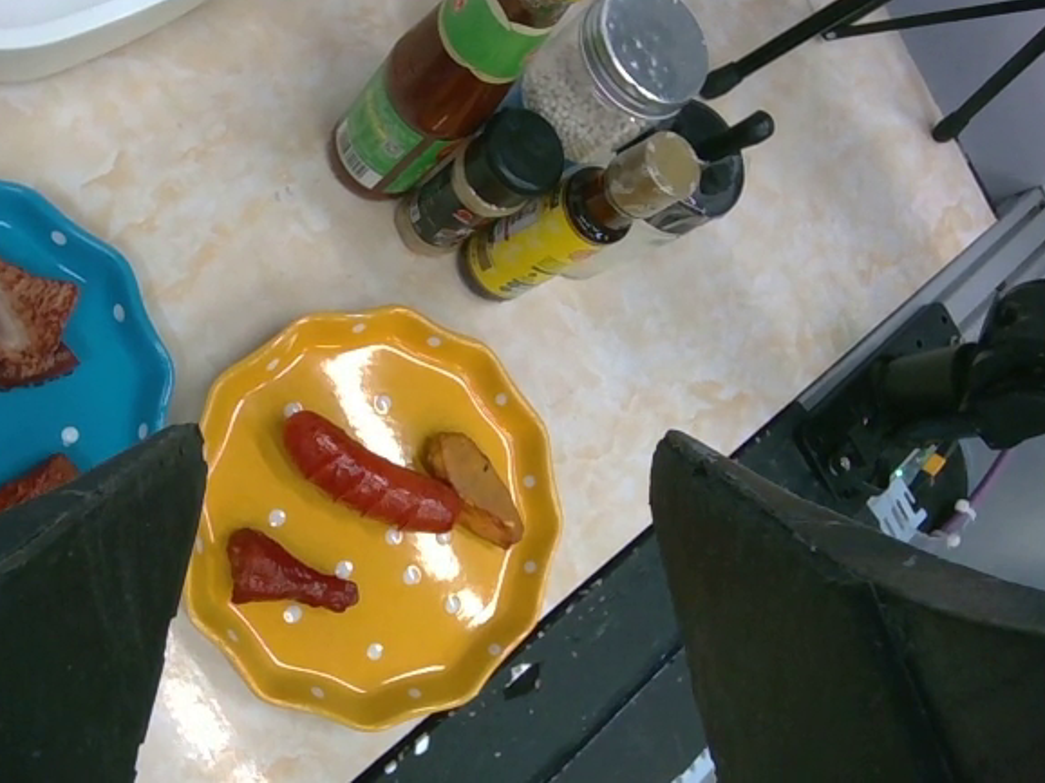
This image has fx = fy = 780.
Judging from the image, the sausage at column 393, row 494 is about 91 millimetres long.
The sausage at column 393, row 494 is approximately 26 millimetres in width.
The depth of the yellow dotted plate at column 393, row 660 is 374 millimetres.
The sausage at column 393, row 494 is at a depth of 360 millimetres.
